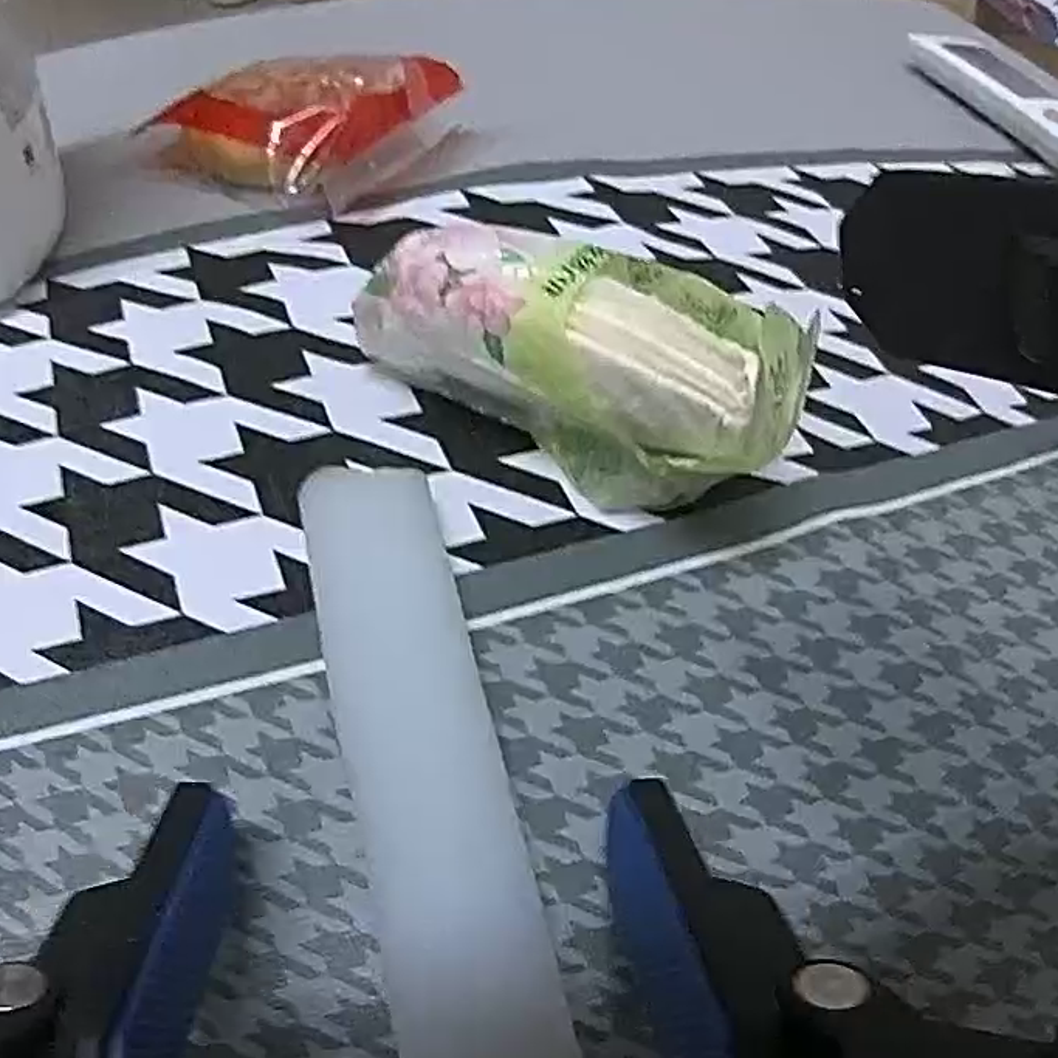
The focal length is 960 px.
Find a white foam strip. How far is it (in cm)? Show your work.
Location: (434, 796)
Endpoints: (358, 817), (508, 780)
Apparent size = √((508 - 358)² + (817 - 780)²) = 154 px
True size ≈ 2.1 cm
Depth = focal length × true size / apparent size = 960 × 2.1 / 154 = 13.1 cm
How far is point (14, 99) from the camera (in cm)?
18.5
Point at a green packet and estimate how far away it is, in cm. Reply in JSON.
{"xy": [609, 361], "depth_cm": 15.2}
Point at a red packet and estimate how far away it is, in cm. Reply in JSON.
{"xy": [309, 121], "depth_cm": 22.3}
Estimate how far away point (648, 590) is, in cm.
16.1
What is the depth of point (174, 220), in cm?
23.2
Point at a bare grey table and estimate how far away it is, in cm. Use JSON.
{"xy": [643, 50], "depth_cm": 30.9}
